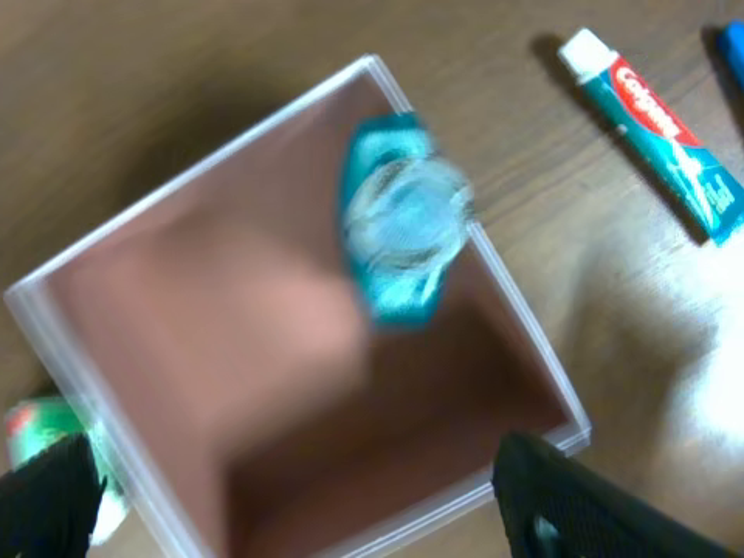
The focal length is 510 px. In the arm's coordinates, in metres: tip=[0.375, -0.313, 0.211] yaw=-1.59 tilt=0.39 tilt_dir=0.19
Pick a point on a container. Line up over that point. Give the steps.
Container: pixel (306, 425)
Going straight down, the gripper lands at: (332, 310)
Gap right in the image ≈ -0.016 m
Gap up in the image ≈ -0.074 m
Image right, in the arm's axes = (cos(yaw), sin(yaw)) = (cos(-1.59), sin(-1.59)) = (-0.019, -1.000)
Image up, in the arm's axes = (-sin(yaw), cos(yaw)) = (1.000, -0.019)
Move = gap right * image right + gap up * image up = -0.016 * (-0.019, -1.000) + (-0.074) * (1.000, -0.019) = (-0.074, 0.017) m
New position = tip + move = (0.375, -0.313) + (-0.074, 0.017) = (0.301, -0.296) m
Distance to move = sqrt((-0.074)^2 + 0.017^2) = 0.076 m
Lined up before moving (within 0.02 m)? 0.076 >= 0.02, so no
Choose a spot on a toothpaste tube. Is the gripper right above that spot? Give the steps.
Toothpaste tube: pixel (723, 206)
Going straight down, the gripper lands at: (332, 310)
Gap right in the image ≈ 0.218 m
Gap up in the image ≈ 0.064 m
Image right, in the arm's axes = (cos(yaw), sin(yaw)) = (cos(-1.59), sin(-1.59)) = (-0.019, -1.000)
Image up, in the arm's axes = (-sin(yaw), cos(yaw)) = (1.000, -0.019)
Move = gap right * image right + gap up * image up = 0.218 * (-0.019, -1.000) + 0.064 * (1.000, -0.019) = (0.060, -0.219) m
New position = tip + move = (0.375, -0.313) + (0.060, -0.219) = (0.435, -0.532) m
Distance to move = sqrt(0.060^2 + (-0.219)^2) = 0.227 m
Lined up (within 0.02 m)? 0.227 >= 0.02, so no
